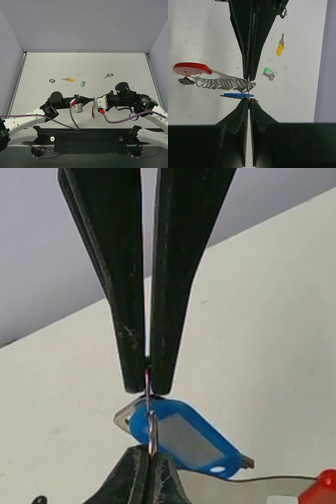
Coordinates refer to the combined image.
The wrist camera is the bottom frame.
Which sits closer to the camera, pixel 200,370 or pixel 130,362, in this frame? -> pixel 130,362
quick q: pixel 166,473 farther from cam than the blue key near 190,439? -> No
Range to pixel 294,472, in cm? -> 40.6
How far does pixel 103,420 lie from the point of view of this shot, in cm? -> 59.3
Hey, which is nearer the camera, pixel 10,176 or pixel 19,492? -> pixel 19,492
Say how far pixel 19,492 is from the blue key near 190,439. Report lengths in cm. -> 48.9
